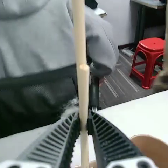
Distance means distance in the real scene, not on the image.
Determine the distance from the point at (142, 6) to the point at (131, 24).
306 mm.
is the point at (57, 152) closer than 180 mm to the camera
Yes.
Length of the straight line joining the point at (107, 116) and the point at (4, 156)?
299 mm.
Please report the distance between the lens and the point at (4, 156).
419 mm.
Depth ordering question: the point at (140, 120) in front of the point at (128, 156) relative to the camera?
No.
